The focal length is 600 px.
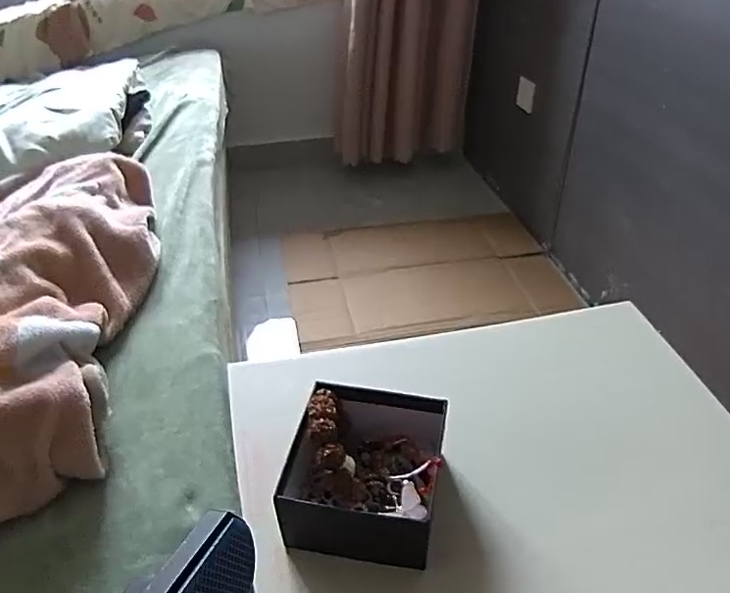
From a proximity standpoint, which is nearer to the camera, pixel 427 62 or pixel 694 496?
pixel 694 496

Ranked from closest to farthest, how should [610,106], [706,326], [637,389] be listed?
[637,389], [706,326], [610,106]

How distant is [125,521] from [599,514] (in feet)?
1.200

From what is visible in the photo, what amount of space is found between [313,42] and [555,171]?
0.884 m

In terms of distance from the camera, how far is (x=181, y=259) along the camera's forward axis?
0.728 meters

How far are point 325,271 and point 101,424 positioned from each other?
1061 millimetres

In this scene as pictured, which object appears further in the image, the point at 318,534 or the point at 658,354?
the point at 658,354

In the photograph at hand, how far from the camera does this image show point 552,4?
4.455ft

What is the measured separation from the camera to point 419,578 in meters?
0.379

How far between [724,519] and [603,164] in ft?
3.298

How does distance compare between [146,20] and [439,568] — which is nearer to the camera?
[439,568]

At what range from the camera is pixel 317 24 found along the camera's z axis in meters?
1.765

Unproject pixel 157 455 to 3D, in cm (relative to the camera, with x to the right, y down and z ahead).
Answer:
(-17.8, 12.7, 47.3)

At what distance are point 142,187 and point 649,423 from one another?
0.715 m

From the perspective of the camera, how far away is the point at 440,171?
1998 mm

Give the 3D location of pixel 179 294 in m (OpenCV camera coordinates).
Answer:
(-0.213, -0.004, 0.667)

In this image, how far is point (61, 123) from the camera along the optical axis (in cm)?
89.7

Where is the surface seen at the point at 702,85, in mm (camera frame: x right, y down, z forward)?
(566, -384, 887)

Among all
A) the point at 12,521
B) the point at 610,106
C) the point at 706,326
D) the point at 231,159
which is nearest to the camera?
the point at 12,521

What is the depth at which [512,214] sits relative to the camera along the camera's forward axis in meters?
1.746

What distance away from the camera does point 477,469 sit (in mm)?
459

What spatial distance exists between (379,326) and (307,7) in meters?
1.068

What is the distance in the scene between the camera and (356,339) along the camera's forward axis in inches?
50.79
